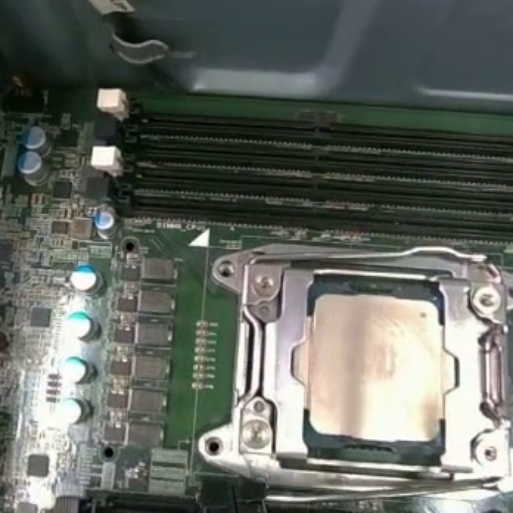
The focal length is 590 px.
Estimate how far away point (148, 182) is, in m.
0.19
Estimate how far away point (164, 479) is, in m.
0.18
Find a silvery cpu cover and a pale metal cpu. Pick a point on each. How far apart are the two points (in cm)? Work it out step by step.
Silvery cpu cover: pixel (373, 465), depth ~ 17.3 cm
Pale metal cpu: pixel (373, 369), depth ~ 17.6 cm
Difference in the image plane ~ 2.8 cm
Depth difference = 17.6 - 17.3 = 0.3 cm
Distance = sqrt(difference in the image plane**2 + depth difference**2) = sqrt(2.8**2 + 0.3**2) = 2.8 cm
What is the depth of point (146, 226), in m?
0.20
